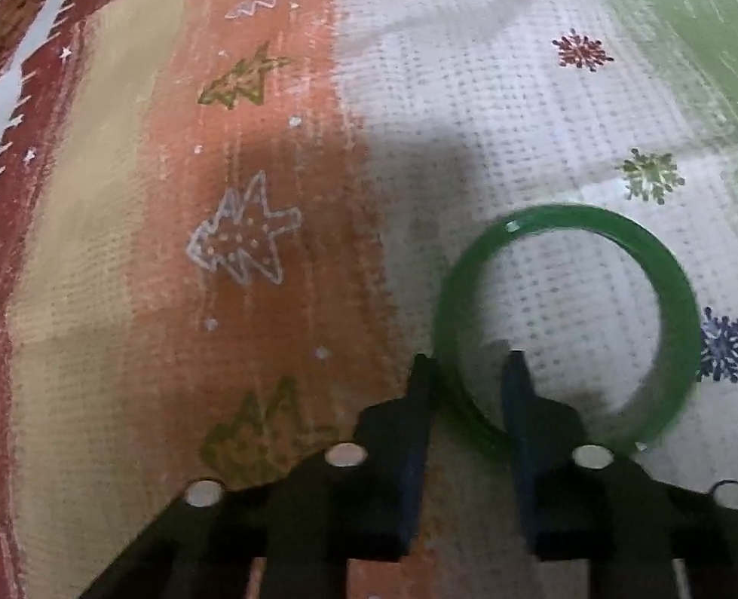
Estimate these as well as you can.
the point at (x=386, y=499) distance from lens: 3 inches
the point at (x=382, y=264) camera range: 5 inches
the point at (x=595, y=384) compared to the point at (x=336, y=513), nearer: the point at (x=336, y=513)
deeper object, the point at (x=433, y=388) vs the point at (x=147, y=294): the point at (x=147, y=294)
